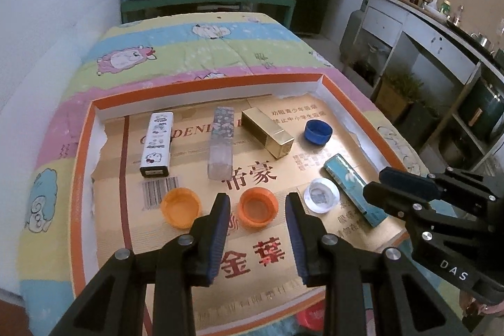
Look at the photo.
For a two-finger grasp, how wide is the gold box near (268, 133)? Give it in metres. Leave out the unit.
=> 0.025
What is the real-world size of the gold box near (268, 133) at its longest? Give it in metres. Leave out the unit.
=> 0.062
